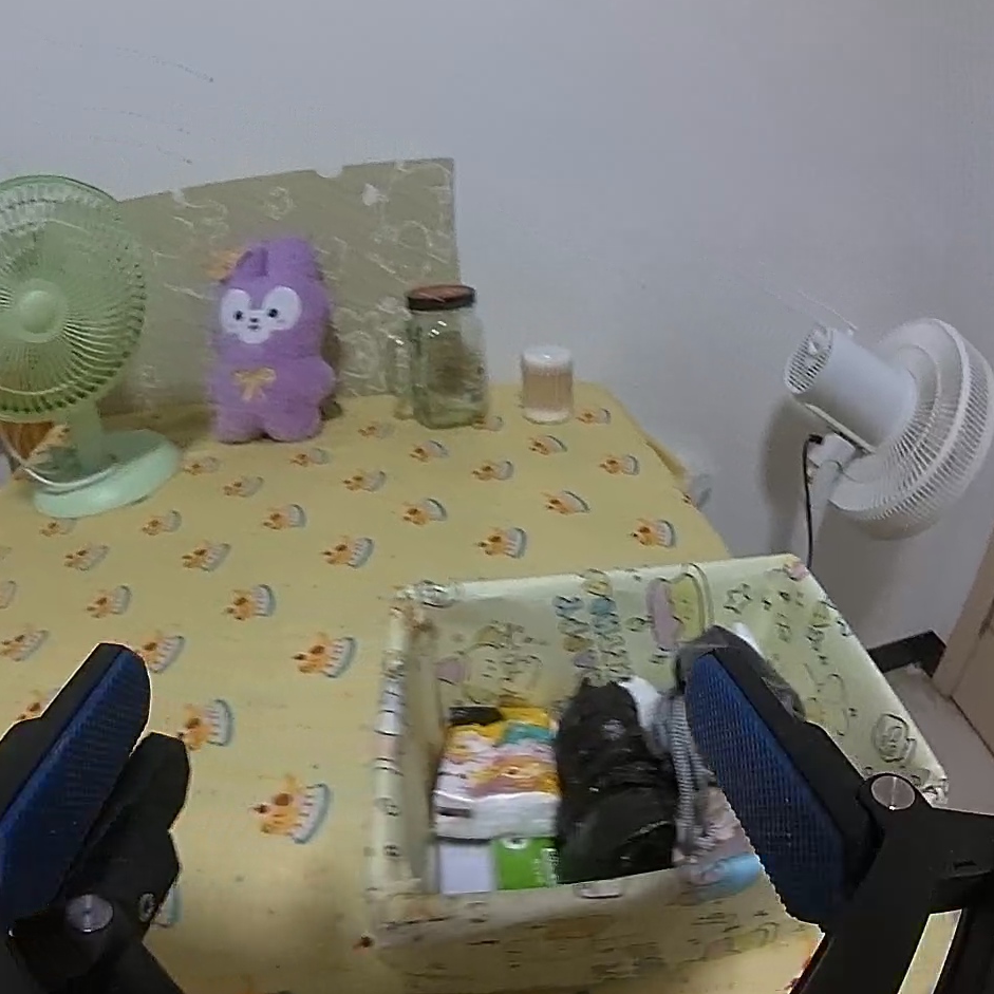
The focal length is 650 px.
Does the right half of the photo contain more or less of the purple plush than the left half?
less

Splitting the photo down the middle, which half would be safe to throw away if the purple plush is needed, left or right?
right

